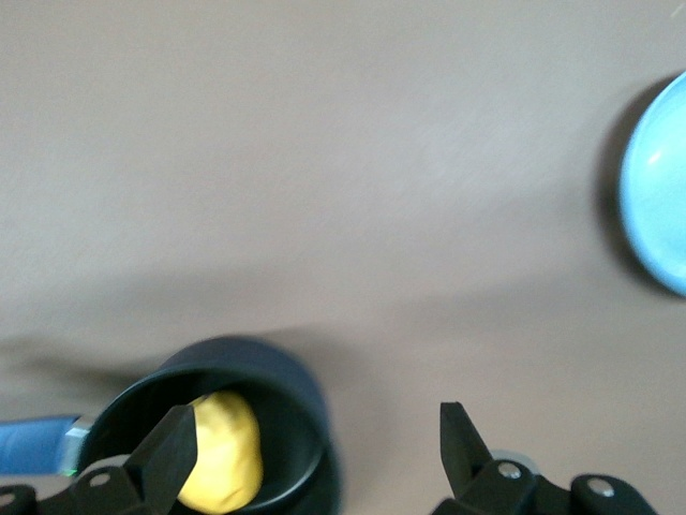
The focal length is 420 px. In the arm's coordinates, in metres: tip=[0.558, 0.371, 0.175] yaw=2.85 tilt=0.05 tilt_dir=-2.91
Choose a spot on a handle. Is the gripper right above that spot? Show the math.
Handle: pixel (32, 444)
Going straight down, the gripper lands at: (320, 313)
Offset right in the image ≈ -0.180 m
Offset up in the image ≈ -0.060 m
Image right, in the arm's axes = (cos(yaw), sin(yaw)) = (cos(2.85), sin(2.85)) = (-0.958, 0.287)
Image up, in the arm's axes = (-sin(yaw), cos(yaw)) = (-0.287, -0.958)
Move = offset right · image right + offset up · image up = -0.180 · (-0.958, 0.287) + (-0.060) · (-0.287, -0.958) = (0.190, 0.006) m
Goal = tip + move = (0.558, 0.371) + (0.190, 0.006) = (0.748, 0.377) m
Distance to move = √(0.190² + 0.006²) = 0.190 m
Lined up (within 0.02 m)? 0.190 ≥ 0.02, so no
